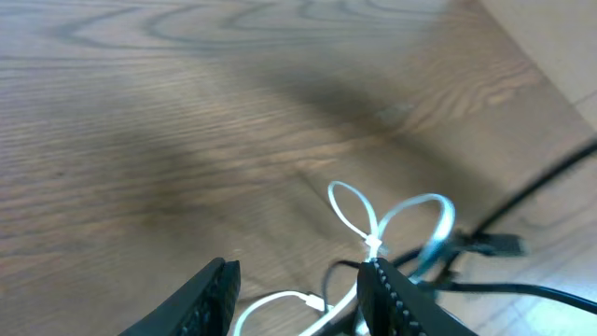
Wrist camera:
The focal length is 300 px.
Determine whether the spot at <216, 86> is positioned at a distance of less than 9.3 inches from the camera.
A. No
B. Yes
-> A
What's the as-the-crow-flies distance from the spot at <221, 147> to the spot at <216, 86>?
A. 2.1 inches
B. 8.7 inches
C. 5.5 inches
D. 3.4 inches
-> D
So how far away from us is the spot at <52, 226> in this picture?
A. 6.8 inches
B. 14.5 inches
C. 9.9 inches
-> C
